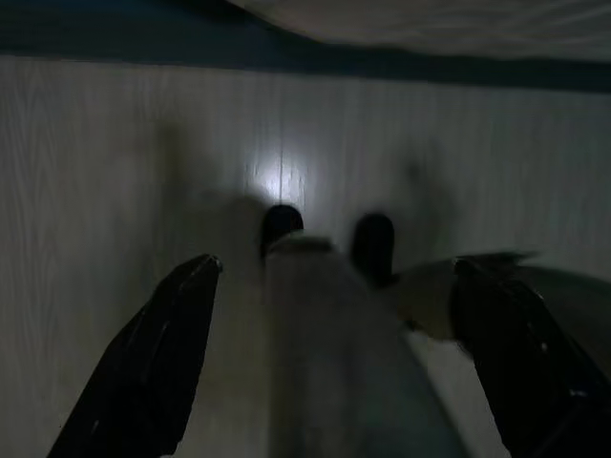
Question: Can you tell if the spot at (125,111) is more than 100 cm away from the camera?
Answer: No.

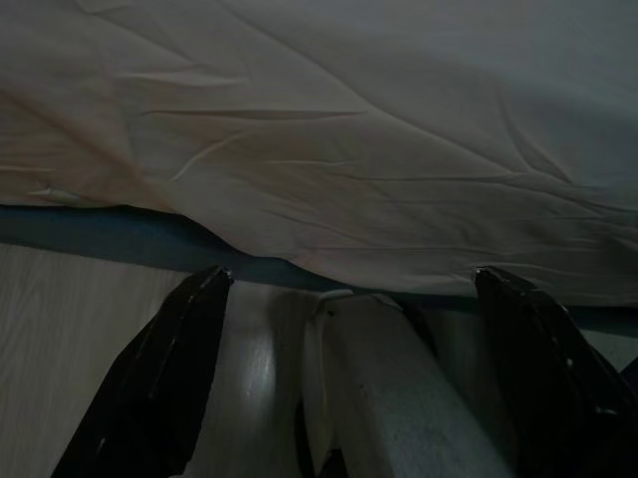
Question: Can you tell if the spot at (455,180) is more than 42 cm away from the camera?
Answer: No.

